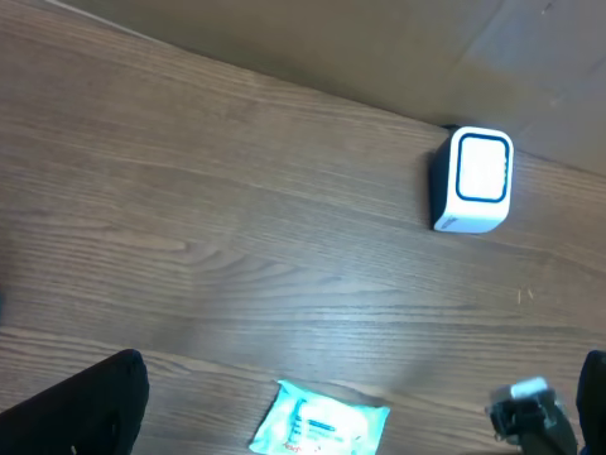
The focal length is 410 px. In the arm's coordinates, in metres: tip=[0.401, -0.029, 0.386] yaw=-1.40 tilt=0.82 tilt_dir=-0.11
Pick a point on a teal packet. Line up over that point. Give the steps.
Teal packet: pixel (318, 421)
Where the gripper would land: (256, 366)
Gap right in the image: about 0.072 m
Gap up in the image: about -0.058 m
Image right, in the arm's axes = (cos(yaw), sin(yaw)) = (cos(-1.40), sin(-1.40)) = (0.170, -0.985)
Image up, in the arm's axes = (-sin(yaw), cos(yaw)) = (0.985, 0.170)
Move = gap right * image right + gap up * image up = 0.072 * (0.170, -0.985) + (-0.058) * (0.985, 0.170) = (-0.045, -0.081) m
New position = tip + move = (0.401, -0.029) + (-0.045, -0.081) = (0.356, -0.110) m
Distance to move = sqrt((-0.045)^2 + (-0.081)^2) = 0.093 m
Lined up to begin with (within 0.02 m)? 0.093 >= 0.02, so no
